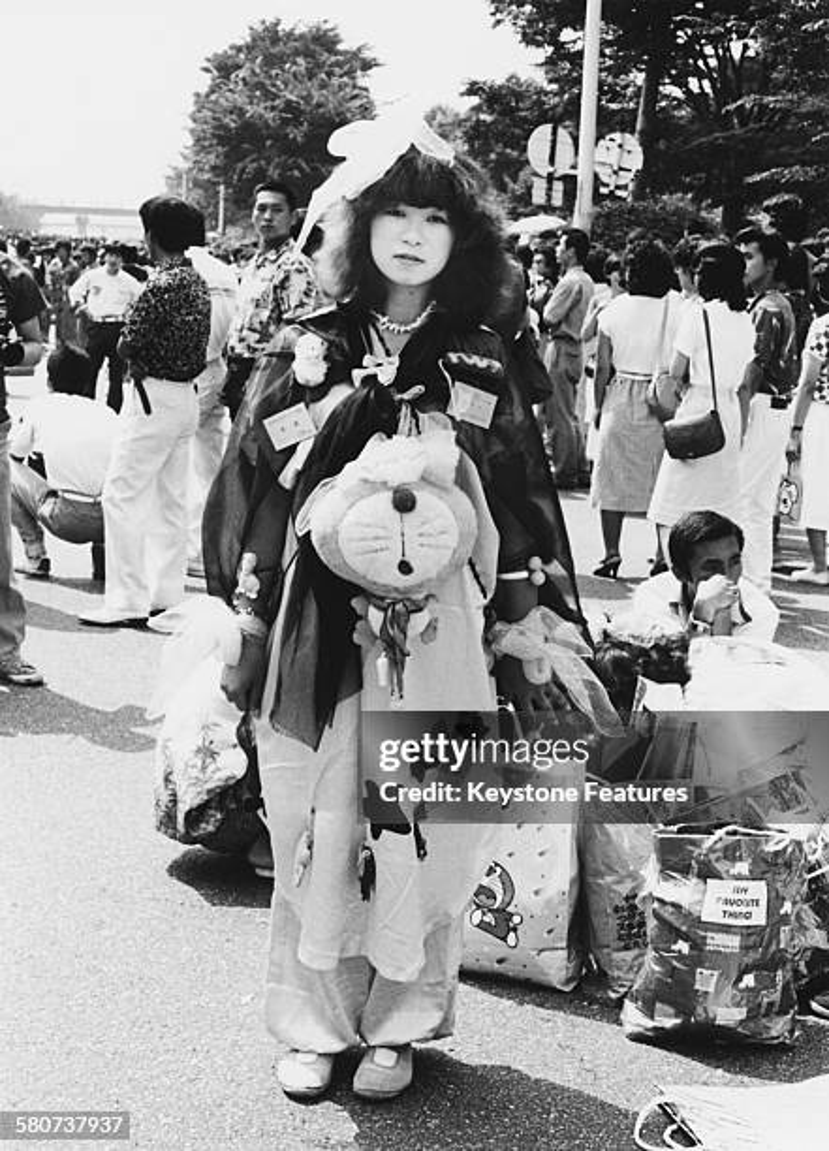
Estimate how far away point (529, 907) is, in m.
3.57
